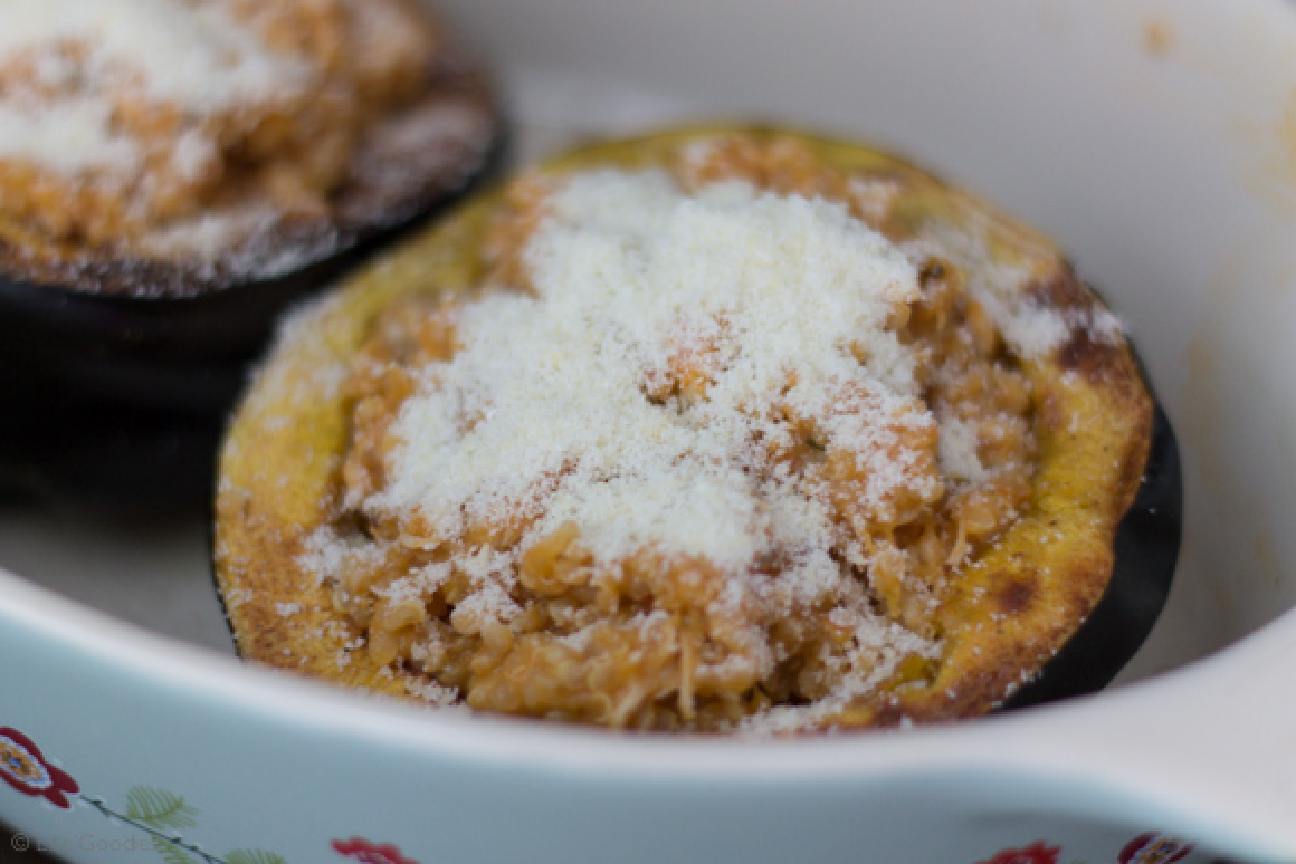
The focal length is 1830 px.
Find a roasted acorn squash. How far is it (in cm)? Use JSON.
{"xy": [644, 603], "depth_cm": 21.7}
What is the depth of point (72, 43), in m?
0.28
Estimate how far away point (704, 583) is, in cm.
21.2
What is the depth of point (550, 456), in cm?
22.8
